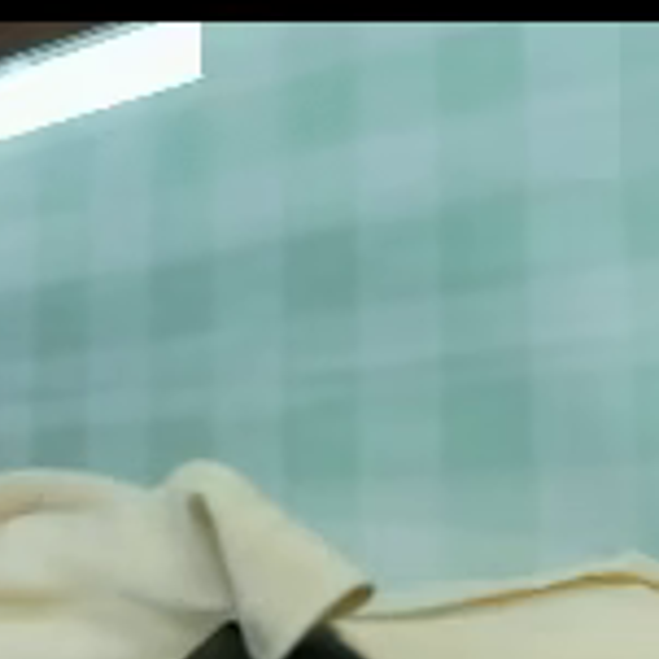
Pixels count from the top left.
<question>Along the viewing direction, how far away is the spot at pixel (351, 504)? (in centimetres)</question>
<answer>Its depth is about 45.1 centimetres.</answer>
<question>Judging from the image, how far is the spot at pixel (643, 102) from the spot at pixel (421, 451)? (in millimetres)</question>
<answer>It comes to 176 millimetres.</answer>
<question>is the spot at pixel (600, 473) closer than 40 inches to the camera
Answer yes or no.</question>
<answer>Yes</answer>
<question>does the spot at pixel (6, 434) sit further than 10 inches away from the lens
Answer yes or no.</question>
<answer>Yes</answer>
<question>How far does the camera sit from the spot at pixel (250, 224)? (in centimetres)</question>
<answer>Its depth is about 51.9 centimetres.</answer>
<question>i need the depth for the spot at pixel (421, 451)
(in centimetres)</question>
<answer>The depth is 44.4 centimetres.</answer>
